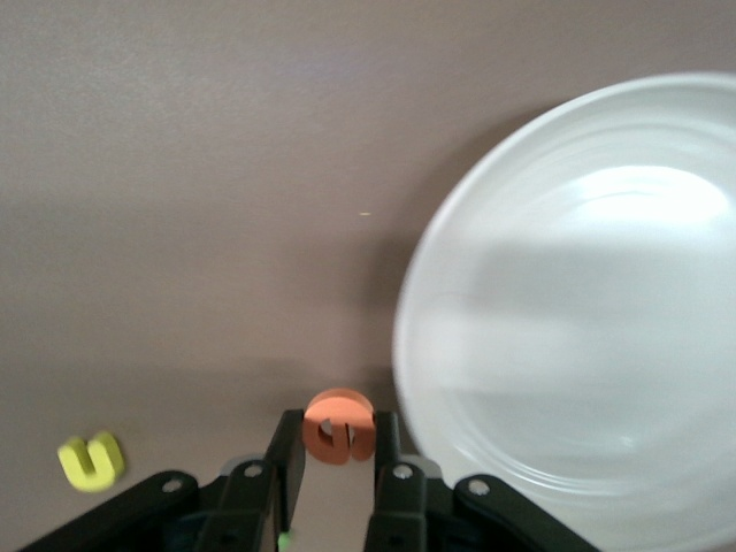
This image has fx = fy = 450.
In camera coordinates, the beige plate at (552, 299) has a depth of 0.191m.
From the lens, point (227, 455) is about 0.211m away.
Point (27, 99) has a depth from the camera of 0.176m.
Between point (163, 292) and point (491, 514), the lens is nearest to point (491, 514).
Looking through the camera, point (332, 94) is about 0.176m away.
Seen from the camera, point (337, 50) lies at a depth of 0.173m.
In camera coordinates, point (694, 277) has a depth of 0.189m.
